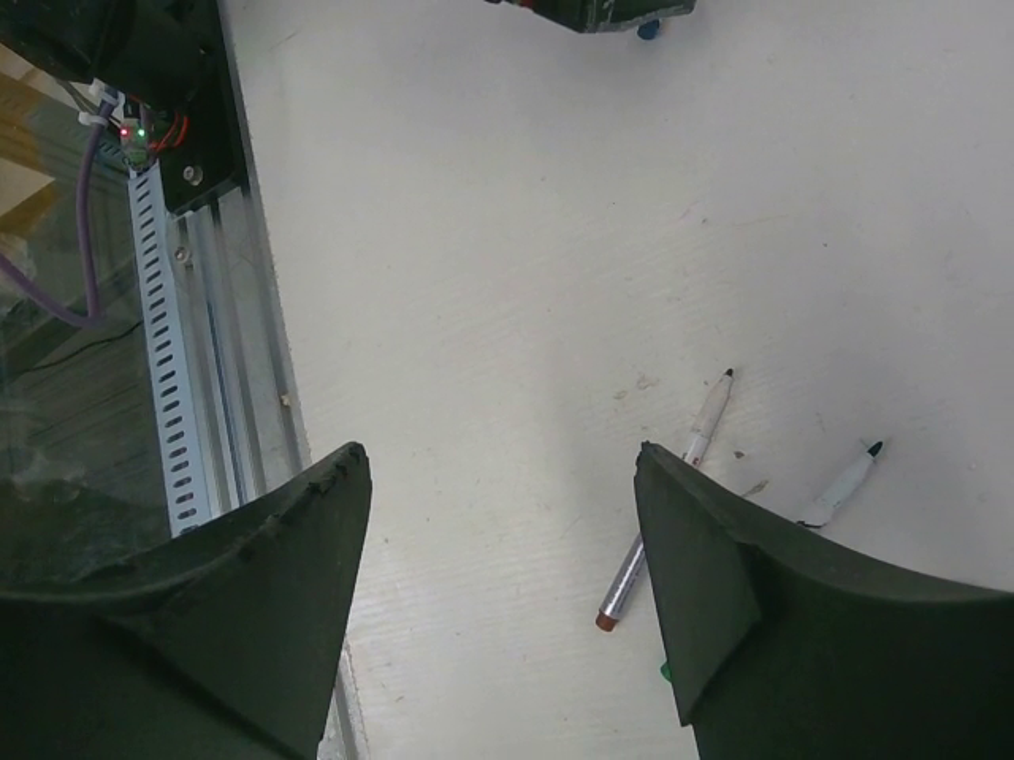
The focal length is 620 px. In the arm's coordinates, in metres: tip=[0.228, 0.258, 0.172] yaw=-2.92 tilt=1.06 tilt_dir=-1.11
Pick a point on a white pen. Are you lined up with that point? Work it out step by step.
White pen: pixel (610, 610)
Spot straight below the gripper: (637, 461)
Offset right in the image ≈ -0.013 m
Offset up in the image ≈ -0.068 m
Image right, in the arm's axes = (cos(yaw), sin(yaw)) = (cos(-2.92), sin(-2.92)) = (-0.976, -0.220)
Image up, in the arm's axes = (-sin(yaw), cos(yaw)) = (0.220, -0.976)
Move = offset right × image right + offset up × image up = -0.013 × (-0.976, -0.220) + (-0.068) × (0.220, -0.976) = (-0.002, 0.069) m
Target = tip + move = (0.228, 0.258) + (-0.002, 0.069) = (0.226, 0.327) m
Distance to move = √((-0.002)² + 0.069²) = 0.069 m
Lined up (within 0.02 m)? 0.069 ≥ 0.02, so no
